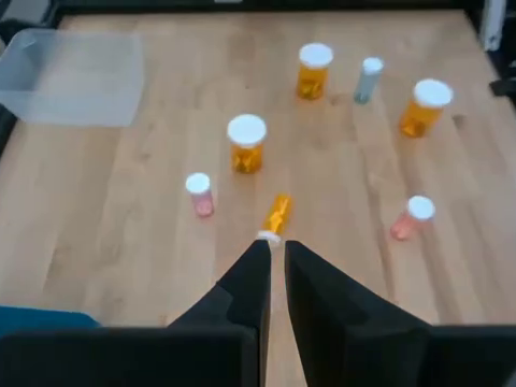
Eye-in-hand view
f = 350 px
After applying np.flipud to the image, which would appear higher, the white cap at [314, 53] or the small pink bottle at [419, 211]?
The small pink bottle
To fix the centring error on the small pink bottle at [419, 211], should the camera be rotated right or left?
Right
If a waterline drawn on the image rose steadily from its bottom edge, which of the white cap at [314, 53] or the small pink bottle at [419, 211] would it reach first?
The small pink bottle
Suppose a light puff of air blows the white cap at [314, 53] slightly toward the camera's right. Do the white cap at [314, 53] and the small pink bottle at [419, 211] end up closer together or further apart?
Closer together
